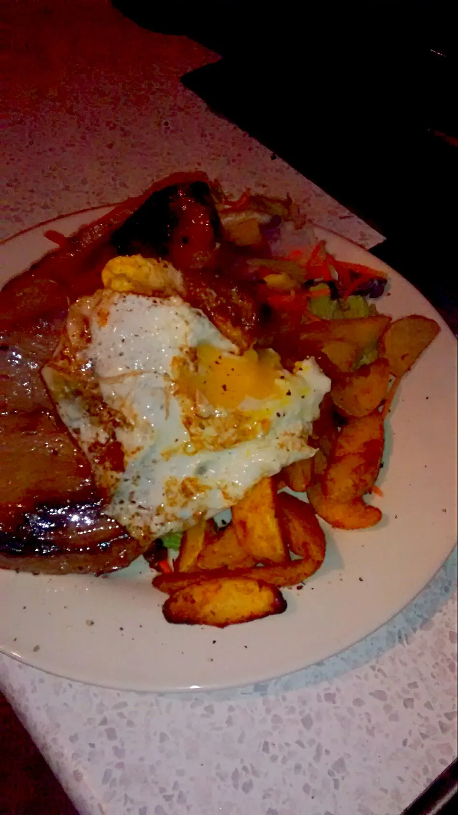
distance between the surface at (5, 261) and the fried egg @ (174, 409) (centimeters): 16.8
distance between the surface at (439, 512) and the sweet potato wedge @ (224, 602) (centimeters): 11.7
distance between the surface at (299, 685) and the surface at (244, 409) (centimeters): 13.5
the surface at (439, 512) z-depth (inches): 15.3
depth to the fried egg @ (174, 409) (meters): 0.383
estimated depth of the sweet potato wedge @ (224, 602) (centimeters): 35.1
